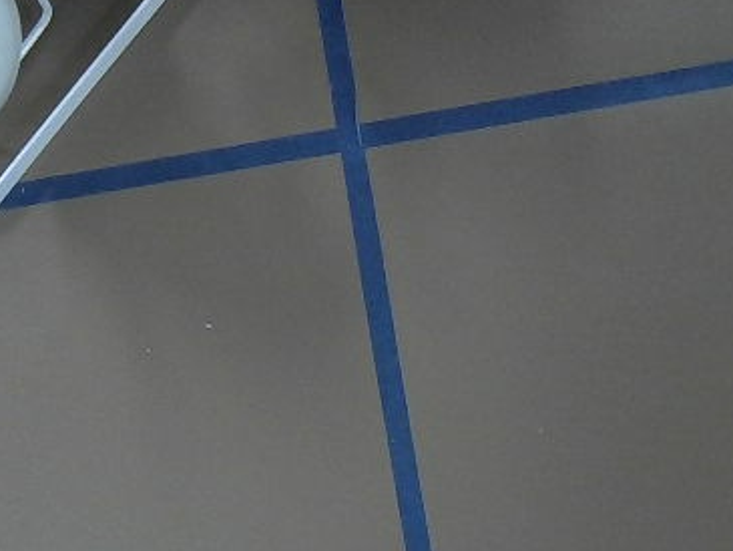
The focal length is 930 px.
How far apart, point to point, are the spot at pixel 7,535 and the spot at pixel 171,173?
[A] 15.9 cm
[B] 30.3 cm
[A] 15.9 cm
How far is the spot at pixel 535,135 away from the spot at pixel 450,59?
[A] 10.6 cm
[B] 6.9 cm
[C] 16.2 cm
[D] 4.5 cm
[D] 4.5 cm
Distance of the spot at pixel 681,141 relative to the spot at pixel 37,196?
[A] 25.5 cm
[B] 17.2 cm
[A] 25.5 cm
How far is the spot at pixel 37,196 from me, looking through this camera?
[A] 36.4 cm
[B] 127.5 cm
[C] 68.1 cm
[A] 36.4 cm
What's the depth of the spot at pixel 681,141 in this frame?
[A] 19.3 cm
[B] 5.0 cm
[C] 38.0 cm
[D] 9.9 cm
[C] 38.0 cm
